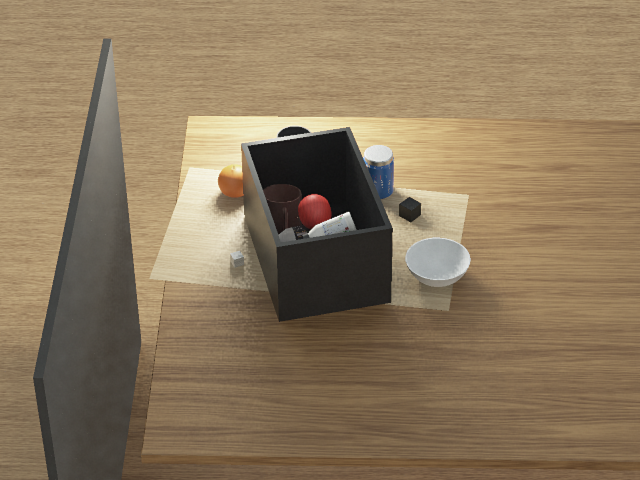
Prompt: Looking at this photo, would you say the surface at 47,226 is nearer to the camera than the cube near 409,209? Reply YES or NO.
Response: NO

Prompt: Range to the jar near 381,168? In metres, please. Leave out the unit.
Response: 4.41

Prompt: How far from the camera would you say the surface at 439,445 is? In metres, please. Leave out the unit.
Response: 3.86

